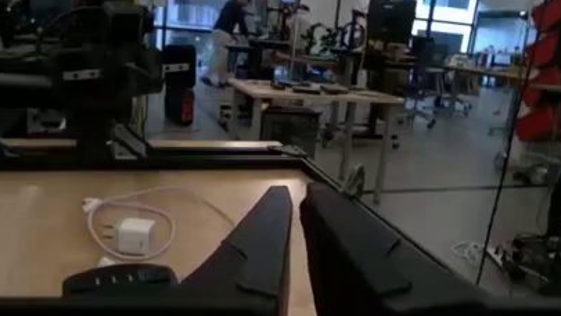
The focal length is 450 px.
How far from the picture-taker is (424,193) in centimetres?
340.3

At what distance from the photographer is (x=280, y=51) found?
14.683 feet

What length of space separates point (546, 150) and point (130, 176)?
399.2 cm

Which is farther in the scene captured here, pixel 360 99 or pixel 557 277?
pixel 360 99

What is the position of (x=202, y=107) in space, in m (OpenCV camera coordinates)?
(-0.833, -0.542, 4.718)

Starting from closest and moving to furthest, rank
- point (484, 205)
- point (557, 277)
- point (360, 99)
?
1. point (557, 277)
2. point (360, 99)
3. point (484, 205)

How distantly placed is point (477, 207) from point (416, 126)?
2.051 metres

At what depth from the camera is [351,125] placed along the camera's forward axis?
3.492m

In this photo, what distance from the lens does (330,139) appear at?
4074 mm

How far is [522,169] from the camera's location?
3980 millimetres

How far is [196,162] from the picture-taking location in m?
0.768

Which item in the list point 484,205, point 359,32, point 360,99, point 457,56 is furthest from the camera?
point 457,56

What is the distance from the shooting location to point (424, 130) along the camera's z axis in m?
5.133

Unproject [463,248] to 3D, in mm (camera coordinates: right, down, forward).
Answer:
(1025, 506, 2625)

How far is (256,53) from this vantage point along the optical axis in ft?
14.590

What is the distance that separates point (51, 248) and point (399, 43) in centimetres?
383.6

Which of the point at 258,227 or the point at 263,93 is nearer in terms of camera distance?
the point at 258,227

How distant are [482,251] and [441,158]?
5.619ft

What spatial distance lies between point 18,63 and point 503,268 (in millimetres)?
2453

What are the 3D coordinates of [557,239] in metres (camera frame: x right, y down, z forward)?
(1.469, 0.426, 2.494)

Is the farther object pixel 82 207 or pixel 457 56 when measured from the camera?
pixel 457 56

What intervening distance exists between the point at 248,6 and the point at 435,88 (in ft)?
7.871

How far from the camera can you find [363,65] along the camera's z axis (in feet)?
13.180
